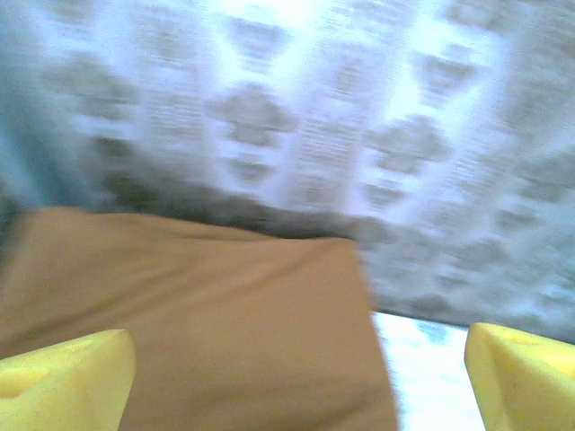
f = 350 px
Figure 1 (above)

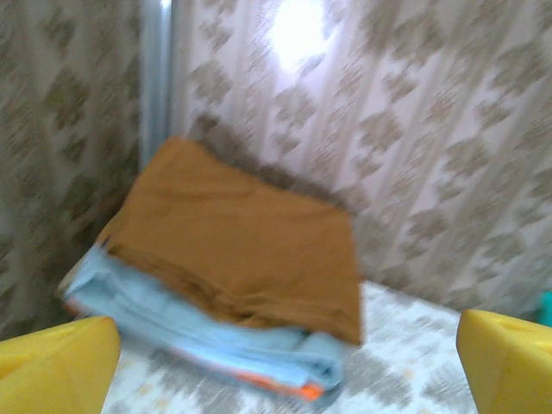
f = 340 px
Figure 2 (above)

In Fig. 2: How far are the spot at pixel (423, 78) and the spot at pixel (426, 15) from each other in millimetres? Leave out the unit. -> 79
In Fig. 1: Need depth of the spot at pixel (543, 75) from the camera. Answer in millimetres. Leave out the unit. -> 244
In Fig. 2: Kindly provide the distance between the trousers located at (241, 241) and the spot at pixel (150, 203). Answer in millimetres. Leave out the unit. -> 125
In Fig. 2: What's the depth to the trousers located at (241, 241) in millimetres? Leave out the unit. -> 448
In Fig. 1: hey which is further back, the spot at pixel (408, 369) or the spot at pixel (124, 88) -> spot at pixel (408, 369)
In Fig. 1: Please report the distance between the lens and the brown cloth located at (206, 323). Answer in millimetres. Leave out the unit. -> 316
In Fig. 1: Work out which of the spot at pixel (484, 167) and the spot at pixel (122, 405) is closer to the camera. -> spot at pixel (122, 405)
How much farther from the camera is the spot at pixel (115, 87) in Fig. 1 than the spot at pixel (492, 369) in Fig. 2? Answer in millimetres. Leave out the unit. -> 221
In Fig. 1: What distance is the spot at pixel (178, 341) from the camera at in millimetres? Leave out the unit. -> 301
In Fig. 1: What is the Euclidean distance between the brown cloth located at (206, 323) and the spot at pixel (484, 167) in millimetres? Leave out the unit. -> 288
